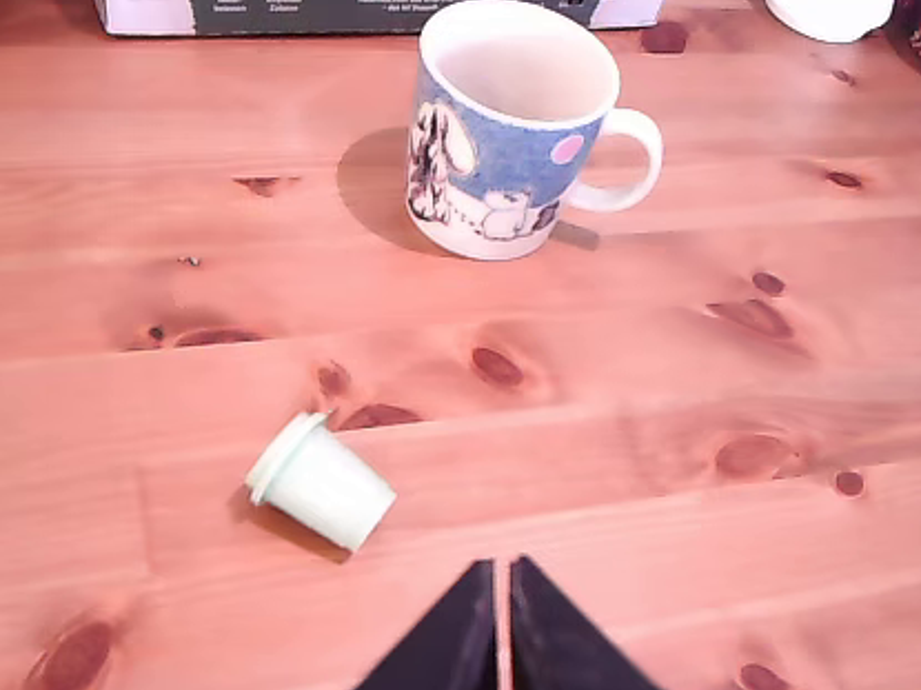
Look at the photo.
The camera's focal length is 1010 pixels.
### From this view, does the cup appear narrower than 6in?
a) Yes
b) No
a) Yes

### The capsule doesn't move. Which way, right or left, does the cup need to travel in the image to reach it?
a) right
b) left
b) left

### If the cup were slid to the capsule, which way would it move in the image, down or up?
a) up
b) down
b) down

